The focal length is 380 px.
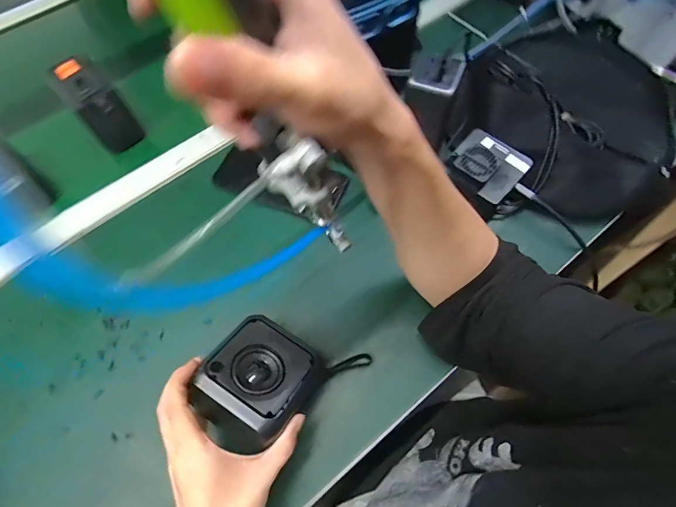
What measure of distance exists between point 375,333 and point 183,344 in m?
0.203

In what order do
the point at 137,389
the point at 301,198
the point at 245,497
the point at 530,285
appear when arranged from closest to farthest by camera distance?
the point at 301,198 → the point at 245,497 → the point at 530,285 → the point at 137,389

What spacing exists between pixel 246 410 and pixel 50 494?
22.2 centimetres

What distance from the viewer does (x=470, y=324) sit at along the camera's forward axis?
338 millimetres

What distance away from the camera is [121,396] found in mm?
388

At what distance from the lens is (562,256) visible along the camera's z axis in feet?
1.514

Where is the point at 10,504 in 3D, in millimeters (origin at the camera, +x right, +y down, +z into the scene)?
(-293, 225, 344)

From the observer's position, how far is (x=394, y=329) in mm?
402

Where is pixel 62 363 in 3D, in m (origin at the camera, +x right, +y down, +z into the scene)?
(-0.290, 0.117, 0.406)

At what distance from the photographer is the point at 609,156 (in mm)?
488

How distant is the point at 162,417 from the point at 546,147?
46.4 cm

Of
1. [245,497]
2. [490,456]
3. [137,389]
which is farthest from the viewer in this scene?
[137,389]

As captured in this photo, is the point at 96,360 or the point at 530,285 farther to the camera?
the point at 96,360

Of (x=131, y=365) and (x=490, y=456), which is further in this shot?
(x=131, y=365)

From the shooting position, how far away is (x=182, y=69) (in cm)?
11.7

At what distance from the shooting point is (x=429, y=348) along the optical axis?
1.296ft

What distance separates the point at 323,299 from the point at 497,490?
221 millimetres

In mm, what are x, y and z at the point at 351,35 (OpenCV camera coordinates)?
(6, -96, 169)

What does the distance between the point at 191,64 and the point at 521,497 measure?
300 millimetres

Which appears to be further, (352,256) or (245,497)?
(352,256)

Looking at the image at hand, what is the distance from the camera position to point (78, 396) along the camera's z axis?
387 millimetres

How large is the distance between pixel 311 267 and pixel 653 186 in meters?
0.428

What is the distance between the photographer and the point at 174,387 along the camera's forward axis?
0.304 meters
